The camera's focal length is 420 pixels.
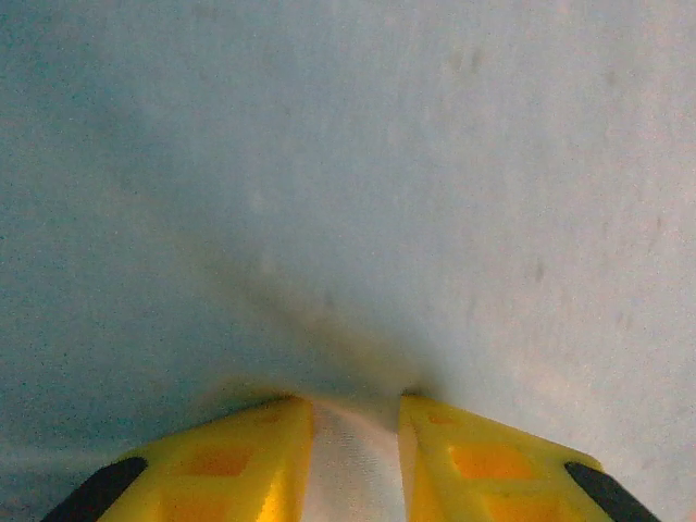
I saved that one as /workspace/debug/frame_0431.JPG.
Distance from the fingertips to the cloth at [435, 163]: 5.7 centimetres.
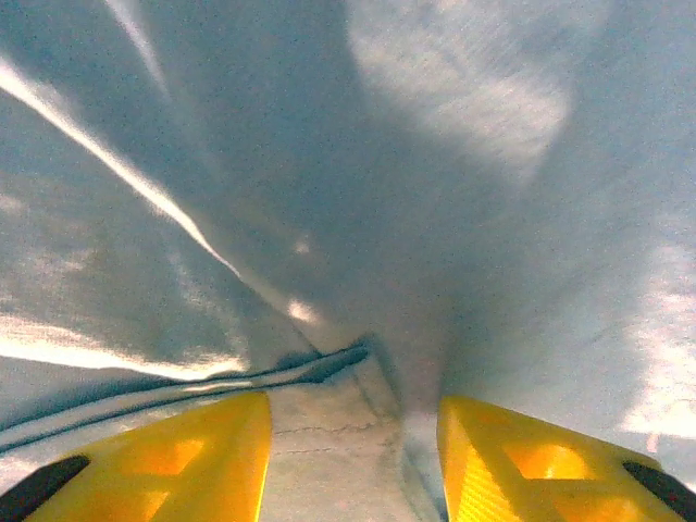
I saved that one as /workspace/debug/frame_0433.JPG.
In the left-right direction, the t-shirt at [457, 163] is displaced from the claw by 1.7 centimetres right.
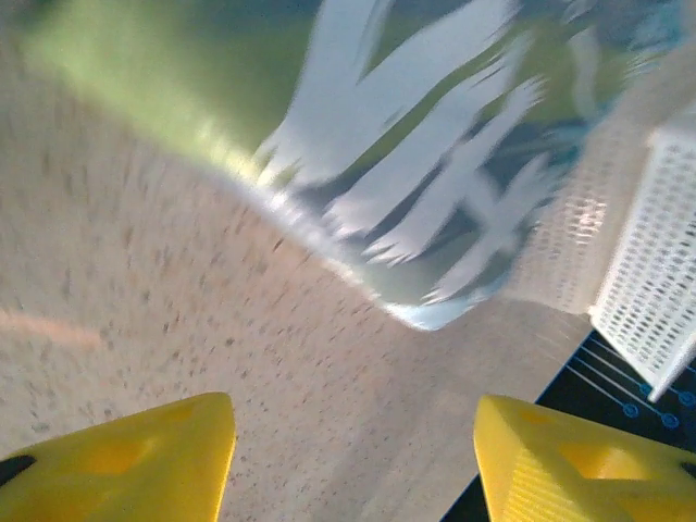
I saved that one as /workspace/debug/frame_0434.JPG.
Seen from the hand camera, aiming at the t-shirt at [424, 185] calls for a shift up.
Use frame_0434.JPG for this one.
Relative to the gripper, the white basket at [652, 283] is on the right.
